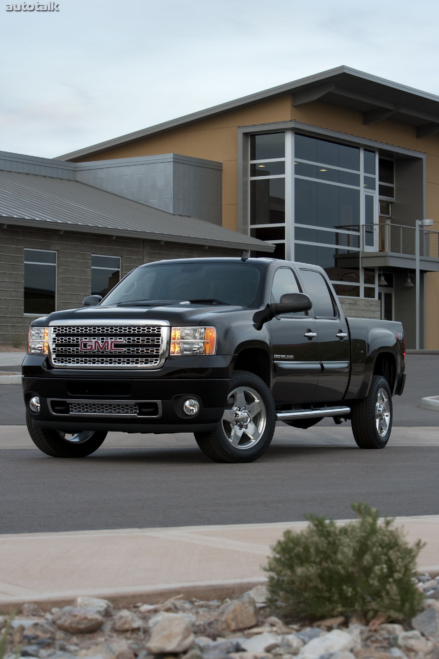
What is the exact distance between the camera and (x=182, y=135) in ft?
133

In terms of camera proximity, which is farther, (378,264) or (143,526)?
(378,264)

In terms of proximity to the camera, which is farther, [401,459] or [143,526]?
[401,459]

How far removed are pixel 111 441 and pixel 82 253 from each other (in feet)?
59.4

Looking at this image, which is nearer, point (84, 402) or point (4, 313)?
point (84, 402)

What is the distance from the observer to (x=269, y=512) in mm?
6805

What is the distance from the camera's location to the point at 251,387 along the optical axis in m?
9.57

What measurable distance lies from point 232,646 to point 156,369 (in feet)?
18.0

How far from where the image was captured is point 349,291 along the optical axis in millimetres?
39781

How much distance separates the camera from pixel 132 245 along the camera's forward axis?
30984mm

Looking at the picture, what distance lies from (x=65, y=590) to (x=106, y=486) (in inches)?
149

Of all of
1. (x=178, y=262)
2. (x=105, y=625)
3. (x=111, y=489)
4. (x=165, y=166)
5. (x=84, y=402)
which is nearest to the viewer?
(x=105, y=625)

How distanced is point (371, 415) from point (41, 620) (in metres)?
8.17

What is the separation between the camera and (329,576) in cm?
397

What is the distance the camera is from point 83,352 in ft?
30.9

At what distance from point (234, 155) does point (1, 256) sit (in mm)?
13380

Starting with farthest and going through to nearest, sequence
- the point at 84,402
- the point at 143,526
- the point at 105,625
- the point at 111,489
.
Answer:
the point at 84,402
the point at 111,489
the point at 143,526
the point at 105,625

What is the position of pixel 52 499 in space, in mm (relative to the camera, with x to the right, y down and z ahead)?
(-1227, 1247, 7293)

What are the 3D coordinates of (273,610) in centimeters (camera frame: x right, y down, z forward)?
(23, 118, 417)

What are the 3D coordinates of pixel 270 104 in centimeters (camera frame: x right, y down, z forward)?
(191, -851, 3753)

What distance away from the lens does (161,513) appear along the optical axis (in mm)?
6668

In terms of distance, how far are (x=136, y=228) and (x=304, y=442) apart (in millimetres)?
18425

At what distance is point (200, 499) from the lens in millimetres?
7332
